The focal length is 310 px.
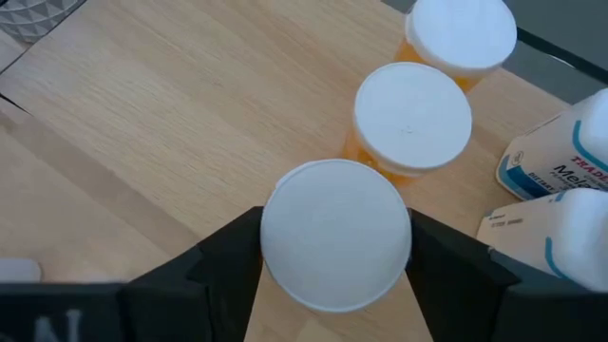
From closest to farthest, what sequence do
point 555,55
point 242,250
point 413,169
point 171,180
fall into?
1. point 242,250
2. point 413,169
3. point 171,180
4. point 555,55

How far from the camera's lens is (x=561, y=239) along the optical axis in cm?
11.1

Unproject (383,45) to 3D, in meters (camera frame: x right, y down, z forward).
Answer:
(0.054, -0.084, 0.205)

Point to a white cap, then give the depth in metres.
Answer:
(334, 233), 0.089 metres

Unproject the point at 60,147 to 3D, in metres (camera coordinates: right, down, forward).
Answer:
(-0.257, -0.027, 0.327)

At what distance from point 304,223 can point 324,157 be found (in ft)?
0.311

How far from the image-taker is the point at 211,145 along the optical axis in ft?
0.589

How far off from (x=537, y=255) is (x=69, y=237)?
36.8 cm

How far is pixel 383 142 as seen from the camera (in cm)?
11.4

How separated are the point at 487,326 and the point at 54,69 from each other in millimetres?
248

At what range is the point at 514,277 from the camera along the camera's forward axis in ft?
0.200

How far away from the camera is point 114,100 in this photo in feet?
0.608

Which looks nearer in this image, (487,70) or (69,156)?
(487,70)

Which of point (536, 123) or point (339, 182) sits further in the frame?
point (536, 123)

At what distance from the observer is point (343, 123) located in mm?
188

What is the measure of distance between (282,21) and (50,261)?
12.04 inches

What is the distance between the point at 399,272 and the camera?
88 millimetres

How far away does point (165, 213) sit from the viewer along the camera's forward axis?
168 millimetres
